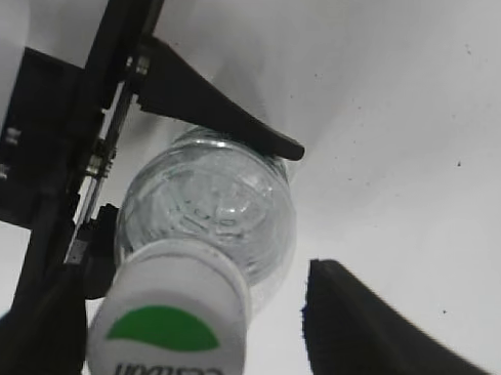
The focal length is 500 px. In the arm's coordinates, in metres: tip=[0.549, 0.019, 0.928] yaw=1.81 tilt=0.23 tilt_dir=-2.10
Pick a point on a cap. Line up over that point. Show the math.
Cap: at (167, 343)
Where the gripper would land: (197, 299)
Offset right in the image ≈ -0.002 m
Offset up in the image ≈ 0.006 m, ignoring height (the point only appears below the landing spot because of the viewpoint)
Image right, in the arm's axes = (cos(yaw), sin(yaw)) = (cos(1.81), sin(1.81)) = (-0.237, 0.972)
Image up, in the arm's axes = (-sin(yaw), cos(yaw)) = (-0.972, -0.237)
Move = offset right × image right + offset up × image up = -0.002 × (-0.237, 0.972) + 0.006 × (-0.972, -0.237) = (-0.005, -0.003) m
Target = tip + move = (0.549, 0.019) + (-0.005, -0.003) = (0.544, 0.016) m
Distance to move = √((-0.005)² + (-0.003)²) = 0.006 m
Lined up before moving (within 0.02 m)? 0.006 < 0.02, so yes
